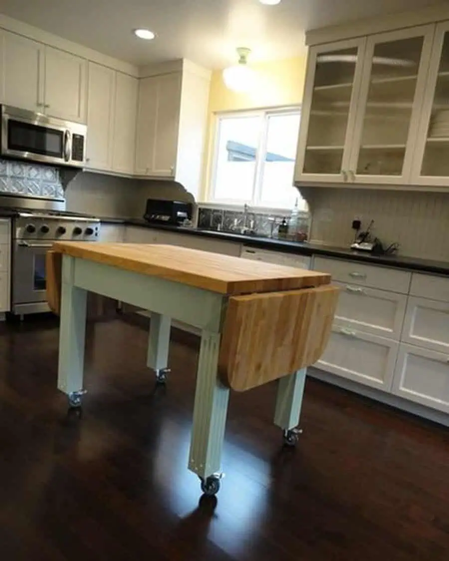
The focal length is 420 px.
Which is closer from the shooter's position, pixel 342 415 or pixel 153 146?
pixel 342 415

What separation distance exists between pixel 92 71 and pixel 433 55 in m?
3.00

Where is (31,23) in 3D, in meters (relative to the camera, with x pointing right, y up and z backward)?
(-1.59, 2.12, -3.48)

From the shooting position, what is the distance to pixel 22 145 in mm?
3598

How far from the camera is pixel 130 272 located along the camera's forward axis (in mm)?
1757

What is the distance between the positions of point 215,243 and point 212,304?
2.05m

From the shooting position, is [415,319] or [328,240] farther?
[328,240]

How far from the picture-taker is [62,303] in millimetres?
2100

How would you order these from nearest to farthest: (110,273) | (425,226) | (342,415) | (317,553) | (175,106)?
(317,553), (110,273), (342,415), (425,226), (175,106)

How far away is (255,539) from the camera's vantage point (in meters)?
1.42

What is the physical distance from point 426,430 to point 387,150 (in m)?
1.82

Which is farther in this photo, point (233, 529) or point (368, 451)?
point (368, 451)

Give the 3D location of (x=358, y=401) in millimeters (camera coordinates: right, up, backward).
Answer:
(857, -770, -2693)

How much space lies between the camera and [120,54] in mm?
4043

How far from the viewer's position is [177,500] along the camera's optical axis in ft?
5.14

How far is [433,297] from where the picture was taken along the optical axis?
7.87 feet

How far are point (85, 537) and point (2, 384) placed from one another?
130 centimetres

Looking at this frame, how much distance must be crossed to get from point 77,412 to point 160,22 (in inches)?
112

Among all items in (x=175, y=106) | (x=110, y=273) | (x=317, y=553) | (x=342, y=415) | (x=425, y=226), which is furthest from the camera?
(x=175, y=106)

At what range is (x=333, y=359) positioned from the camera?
2826 mm

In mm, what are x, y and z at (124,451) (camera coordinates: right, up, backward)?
(-439, -750, -1855)

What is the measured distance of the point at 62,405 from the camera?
220cm

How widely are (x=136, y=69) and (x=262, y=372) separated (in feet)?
12.9
